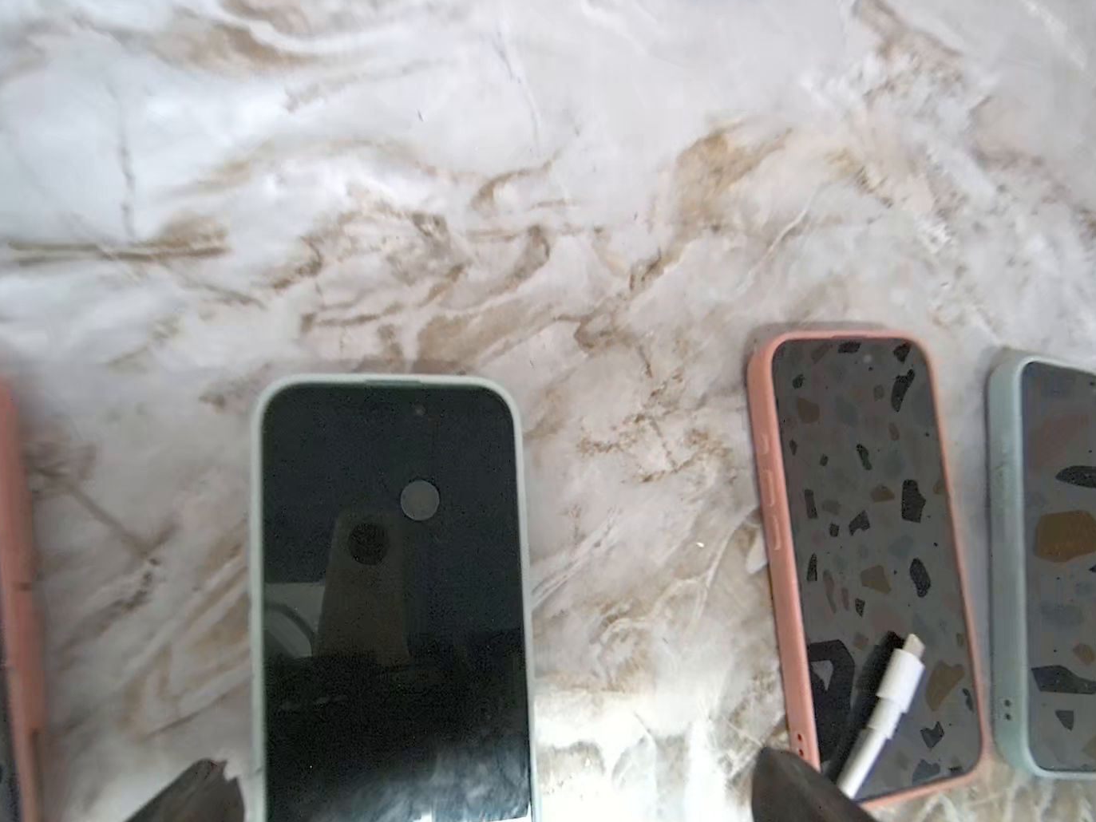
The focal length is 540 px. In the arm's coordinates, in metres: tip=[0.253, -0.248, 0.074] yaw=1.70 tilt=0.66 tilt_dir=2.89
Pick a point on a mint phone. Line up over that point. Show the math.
Mint phone: pixel (389, 637)
Spot straight below the gripper: (443, 708)
Offset right in the picture ~ -0.015 m
Offset up in the picture ~ 0.018 m
Picture right, in the arm's axes = (cos(yaw), sin(yaw)) = (cos(1.70), sin(1.70)) = (-0.129, 0.992)
Picture up, in the arm's axes = (-sin(yaw), cos(yaw)) = (-0.992, -0.129)
Move = offset right * picture right + offset up * picture up = -0.015 * (-0.129, 0.992) + 0.018 * (-0.992, -0.129) = (-0.016, -0.017) m
Target = tip + move = (0.253, -0.248) + (-0.016, -0.017) = (0.237, -0.265) m
Length of the move = sqrt((-0.016)**2 + (-0.017)**2) = 0.023 m
Already lined up (within 0.02 m)? 0.023 >= 0.02, so no
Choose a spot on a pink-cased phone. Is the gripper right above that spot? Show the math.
Pink-cased phone: pixel (864, 544)
Spot straight below the gripper: (443, 708)
Offset right in the picture ~ 0.144 m
Offset up in the picture ~ 0.041 m
Picture right, in the arm's axes = (cos(yaw), sin(yaw)) = (cos(1.70), sin(1.70)) = (-0.129, 0.992)
Picture up, in the arm's axes = (-sin(yaw), cos(yaw)) = (-0.992, -0.129)
Move = offset right * picture right + offset up * picture up = 0.144 * (-0.129, 0.992) + 0.041 * (-0.992, -0.129) = (-0.059, 0.138) m
Target = tip + move = (0.253, -0.248) + (-0.059, 0.138) = (0.194, -0.110) m
Length of the move = sqrt((-0.059)**2 + 0.138**2) = 0.150 m
Lined up (within 0.02 m)? 0.150 >= 0.02, so no
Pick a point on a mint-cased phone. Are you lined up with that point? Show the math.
Mint-cased phone: pixel (1071, 571)
Spot straight below the gripper: (443, 708)
Offset right in the picture ~ 0.242 m
Offset up in the picture ~ 0.031 m
Picture right, in the arm's axes = (cos(yaw), sin(yaw)) = (cos(1.70), sin(1.70)) = (-0.129, 0.992)
Picture up, in the arm's axes = (-sin(yaw), cos(yaw)) = (-0.992, -0.129)
Move = offset right * picture right + offset up * picture up = 0.242 * (-0.129, 0.992) + 0.031 * (-0.992, -0.129) = (-0.062, 0.236) m
Target = tip + move = (0.253, -0.248) + (-0.062, 0.236) = (0.191, -0.012) m
Length of the move = sqrt((-0.062)**2 + 0.236**2) = 0.244 m
Lined up (within 0.02 m)? 0.244 >= 0.02, so no
